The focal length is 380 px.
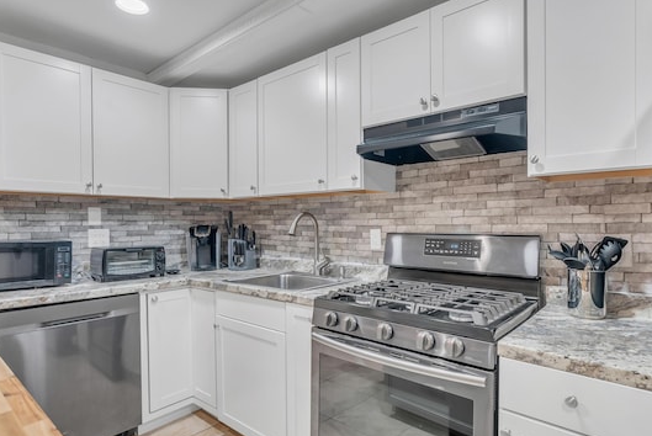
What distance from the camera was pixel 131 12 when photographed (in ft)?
7.18

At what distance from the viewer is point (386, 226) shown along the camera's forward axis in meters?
2.31

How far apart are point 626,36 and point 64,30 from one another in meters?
2.87

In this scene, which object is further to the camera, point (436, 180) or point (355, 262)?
point (355, 262)

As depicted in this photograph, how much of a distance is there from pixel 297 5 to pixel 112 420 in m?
2.47

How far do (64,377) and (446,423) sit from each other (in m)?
1.96

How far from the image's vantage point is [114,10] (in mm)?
2174

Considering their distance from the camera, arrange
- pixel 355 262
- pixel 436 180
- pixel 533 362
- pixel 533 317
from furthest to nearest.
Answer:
pixel 355 262, pixel 436 180, pixel 533 317, pixel 533 362

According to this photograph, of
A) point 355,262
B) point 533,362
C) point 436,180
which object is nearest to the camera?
point 533,362

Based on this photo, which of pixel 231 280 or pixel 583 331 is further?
pixel 231 280

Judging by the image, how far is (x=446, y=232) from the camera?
2.04 meters

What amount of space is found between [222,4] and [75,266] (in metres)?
1.91

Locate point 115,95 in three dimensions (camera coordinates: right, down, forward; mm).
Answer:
(-1363, -797, 2596)

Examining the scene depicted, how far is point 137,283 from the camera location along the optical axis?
2.38 metres

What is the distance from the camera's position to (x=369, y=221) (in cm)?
241

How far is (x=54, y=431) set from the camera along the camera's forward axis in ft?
2.47

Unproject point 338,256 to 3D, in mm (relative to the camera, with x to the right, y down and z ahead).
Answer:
(88, 261, 2578)

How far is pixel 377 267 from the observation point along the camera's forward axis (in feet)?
7.61

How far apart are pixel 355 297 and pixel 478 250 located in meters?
0.67

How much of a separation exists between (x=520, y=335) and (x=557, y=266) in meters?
0.64

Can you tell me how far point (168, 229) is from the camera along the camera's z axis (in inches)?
123

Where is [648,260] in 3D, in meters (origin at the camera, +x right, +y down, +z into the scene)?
(1.27, 0.17, 1.44)

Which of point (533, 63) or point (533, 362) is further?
point (533, 63)
